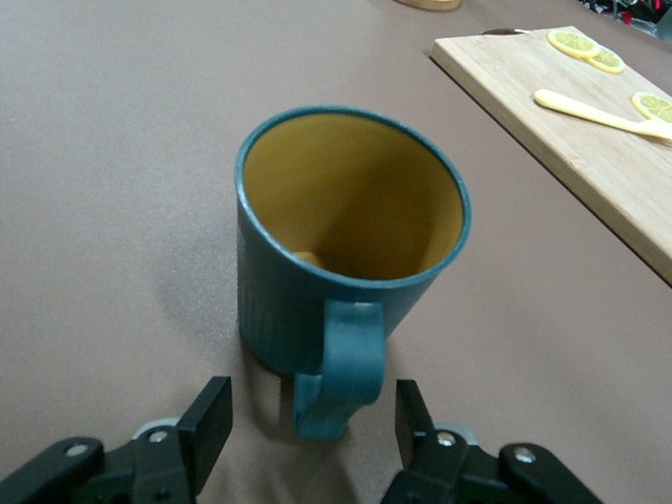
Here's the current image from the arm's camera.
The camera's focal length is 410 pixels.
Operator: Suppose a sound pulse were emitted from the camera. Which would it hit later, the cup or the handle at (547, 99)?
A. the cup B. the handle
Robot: B
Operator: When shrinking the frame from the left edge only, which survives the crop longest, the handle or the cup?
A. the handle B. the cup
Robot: A
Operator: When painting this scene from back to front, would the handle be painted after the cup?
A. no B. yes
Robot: A
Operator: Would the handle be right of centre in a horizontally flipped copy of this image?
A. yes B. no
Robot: B
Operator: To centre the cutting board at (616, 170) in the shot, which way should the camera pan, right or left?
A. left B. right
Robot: B
